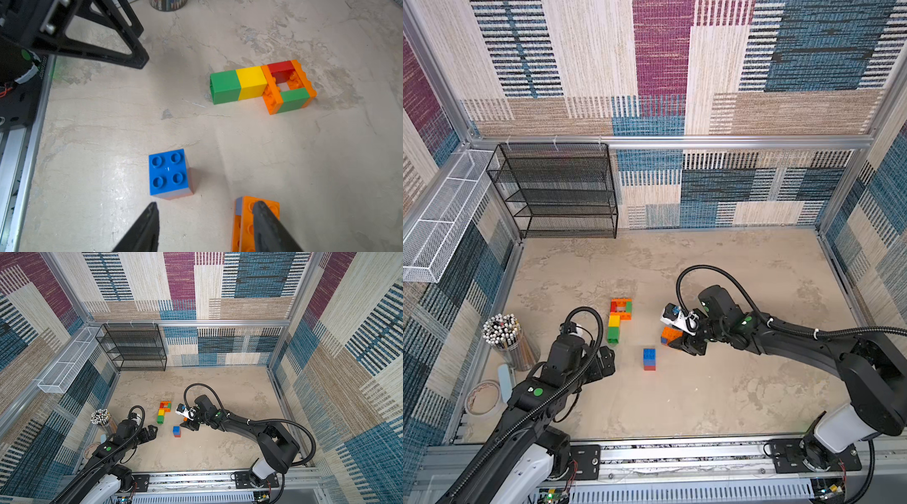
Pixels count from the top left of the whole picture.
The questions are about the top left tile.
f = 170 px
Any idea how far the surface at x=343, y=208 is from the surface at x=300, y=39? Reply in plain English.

Around 27.2 cm.

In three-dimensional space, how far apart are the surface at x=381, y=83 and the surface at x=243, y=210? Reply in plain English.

It's about 32.4 cm.

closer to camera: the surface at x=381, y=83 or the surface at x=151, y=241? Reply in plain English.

The surface at x=151, y=241 is closer.

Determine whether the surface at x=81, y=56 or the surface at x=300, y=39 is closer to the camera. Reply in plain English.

That would be the surface at x=81, y=56.

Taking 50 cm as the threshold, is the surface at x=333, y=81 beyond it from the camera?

No

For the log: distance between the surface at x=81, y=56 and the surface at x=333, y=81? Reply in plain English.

Around 34.8 cm, point to point.

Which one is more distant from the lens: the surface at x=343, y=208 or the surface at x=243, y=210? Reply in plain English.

The surface at x=343, y=208, I'd say.

